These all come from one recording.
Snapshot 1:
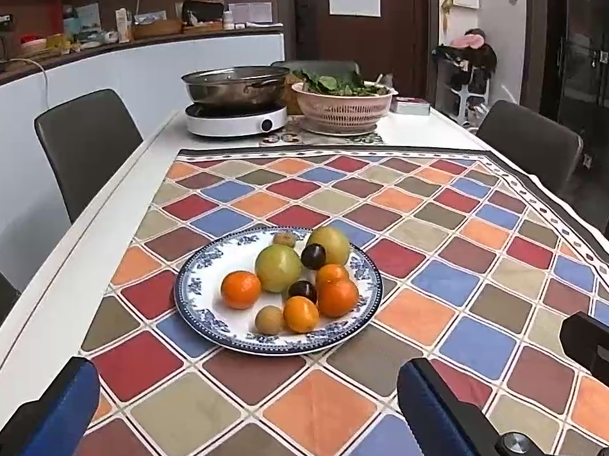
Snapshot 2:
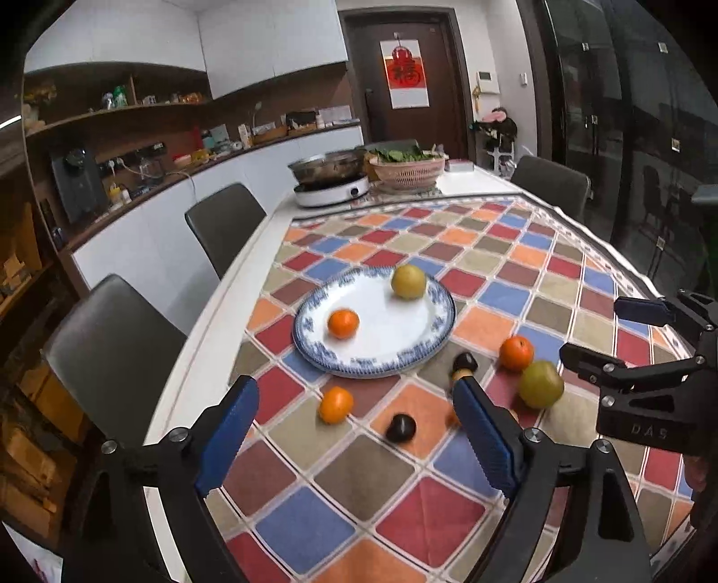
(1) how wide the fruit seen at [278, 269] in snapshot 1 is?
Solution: 46 mm
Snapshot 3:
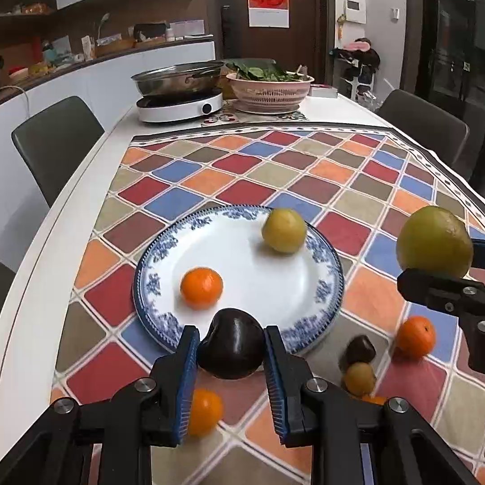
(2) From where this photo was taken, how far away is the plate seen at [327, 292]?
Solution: 257 mm
